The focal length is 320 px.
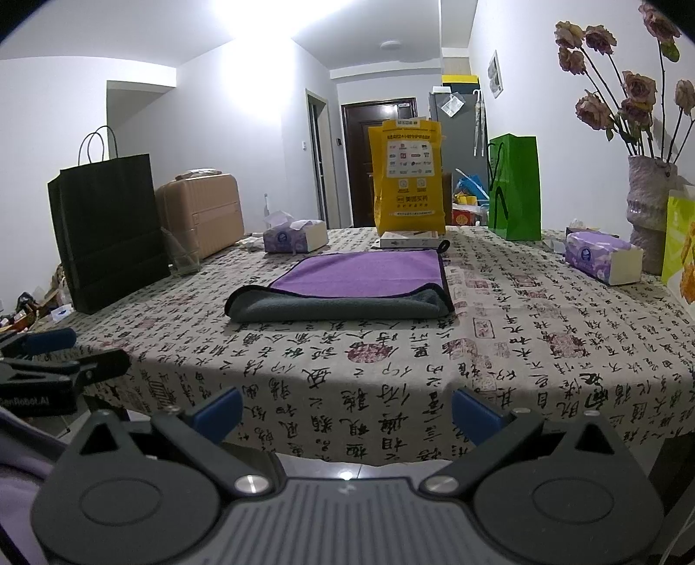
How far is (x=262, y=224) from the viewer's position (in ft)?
10.440

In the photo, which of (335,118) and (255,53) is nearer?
(255,53)

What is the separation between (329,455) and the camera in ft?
1.006

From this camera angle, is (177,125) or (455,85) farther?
(177,125)

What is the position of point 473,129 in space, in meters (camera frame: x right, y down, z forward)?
(1.257, -1.851, 2.668)

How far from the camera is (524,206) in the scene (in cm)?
66.7

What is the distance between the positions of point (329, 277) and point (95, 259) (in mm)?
513

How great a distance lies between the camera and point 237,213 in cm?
96.0

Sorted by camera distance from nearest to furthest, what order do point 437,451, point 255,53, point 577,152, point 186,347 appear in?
1. point 437,451
2. point 186,347
3. point 577,152
4. point 255,53

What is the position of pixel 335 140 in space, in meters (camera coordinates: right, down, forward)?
(-0.184, -2.565, 4.264)

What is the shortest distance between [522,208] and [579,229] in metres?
0.178

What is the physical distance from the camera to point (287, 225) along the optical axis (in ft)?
2.404

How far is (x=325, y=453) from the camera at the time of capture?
30.7cm

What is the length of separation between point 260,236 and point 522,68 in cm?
171.3

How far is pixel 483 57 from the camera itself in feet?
6.570

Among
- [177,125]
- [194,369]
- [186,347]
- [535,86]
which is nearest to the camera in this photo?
[194,369]

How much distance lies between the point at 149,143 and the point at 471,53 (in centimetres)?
395.2

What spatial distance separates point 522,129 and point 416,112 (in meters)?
3.137

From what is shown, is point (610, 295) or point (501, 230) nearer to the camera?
point (610, 295)

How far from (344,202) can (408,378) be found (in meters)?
4.773

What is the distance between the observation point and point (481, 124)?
261.3 centimetres

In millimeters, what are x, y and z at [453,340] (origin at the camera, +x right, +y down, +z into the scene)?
(106, 26, 312)

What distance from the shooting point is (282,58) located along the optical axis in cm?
257.8
